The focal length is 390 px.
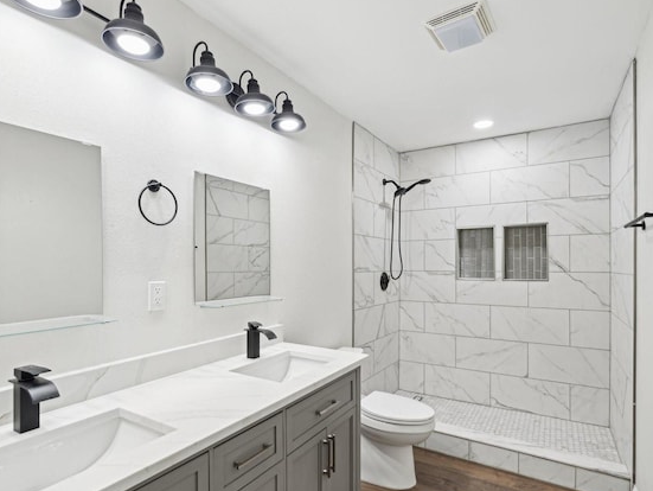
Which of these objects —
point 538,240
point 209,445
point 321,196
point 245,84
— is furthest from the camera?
point 538,240

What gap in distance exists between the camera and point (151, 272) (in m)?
1.61

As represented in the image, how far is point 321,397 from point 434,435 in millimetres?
1708

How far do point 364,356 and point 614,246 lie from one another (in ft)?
7.13

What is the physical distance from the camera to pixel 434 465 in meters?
2.72

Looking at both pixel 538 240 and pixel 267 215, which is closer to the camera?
pixel 267 215

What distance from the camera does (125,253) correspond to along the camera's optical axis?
1.52 m

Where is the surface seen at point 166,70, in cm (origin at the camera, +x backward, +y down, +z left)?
(-172, -75, 69)

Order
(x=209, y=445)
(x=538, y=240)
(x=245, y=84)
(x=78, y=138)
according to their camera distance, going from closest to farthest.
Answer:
(x=209, y=445) → (x=78, y=138) → (x=245, y=84) → (x=538, y=240)

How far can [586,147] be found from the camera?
3143 millimetres

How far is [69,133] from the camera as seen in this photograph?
4.55 feet

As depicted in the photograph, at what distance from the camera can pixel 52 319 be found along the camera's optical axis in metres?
1.31

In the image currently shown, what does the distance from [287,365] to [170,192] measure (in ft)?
3.43

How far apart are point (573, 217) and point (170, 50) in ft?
10.3

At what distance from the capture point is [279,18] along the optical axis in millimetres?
1901

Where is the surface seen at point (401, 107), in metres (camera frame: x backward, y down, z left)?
(-2.92, -1.02, -0.56)

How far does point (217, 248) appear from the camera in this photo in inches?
75.2

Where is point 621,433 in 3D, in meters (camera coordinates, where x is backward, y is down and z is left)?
(-2.45, 1.22, -1.91)

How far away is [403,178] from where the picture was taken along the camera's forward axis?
3.97 metres

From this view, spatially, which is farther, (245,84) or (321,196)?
(321,196)

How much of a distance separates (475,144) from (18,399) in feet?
12.0

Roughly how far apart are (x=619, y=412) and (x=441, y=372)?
1.42 m
